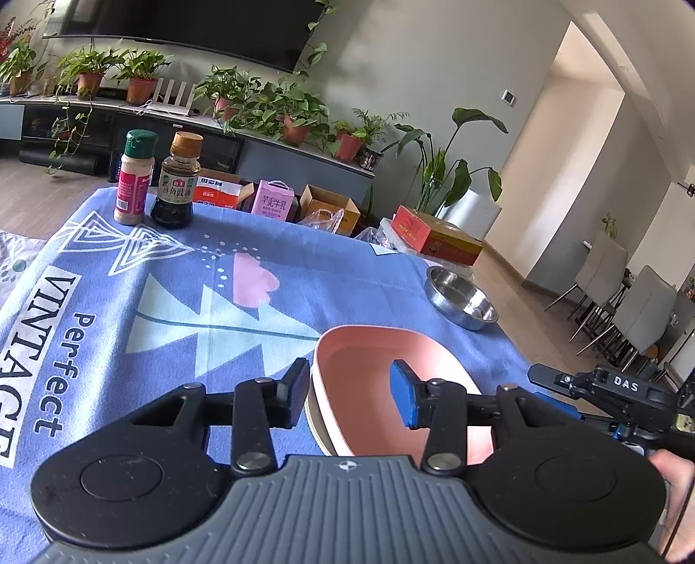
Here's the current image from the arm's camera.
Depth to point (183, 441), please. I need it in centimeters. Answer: Approximately 6.1 cm.
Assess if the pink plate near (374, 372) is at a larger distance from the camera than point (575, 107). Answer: No.
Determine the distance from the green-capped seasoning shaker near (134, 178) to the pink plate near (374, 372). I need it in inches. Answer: Approximately 10.7 in.
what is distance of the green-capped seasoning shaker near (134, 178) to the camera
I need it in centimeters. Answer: Approximately 24.3 cm.
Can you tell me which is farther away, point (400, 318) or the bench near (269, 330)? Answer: Point (400, 318).
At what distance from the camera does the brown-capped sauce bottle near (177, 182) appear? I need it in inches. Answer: Approximately 10.7 in.
